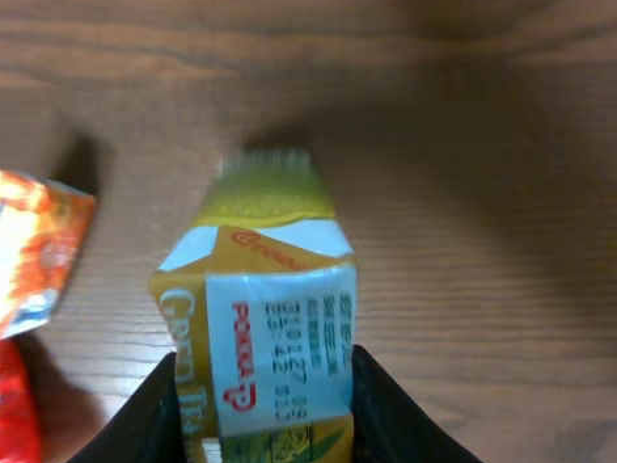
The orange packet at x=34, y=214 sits 0.130 meters from the gripper's fingertips.
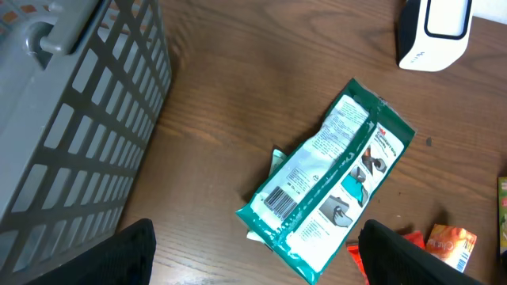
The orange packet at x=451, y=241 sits 0.386 meters from the gripper's fingertips.
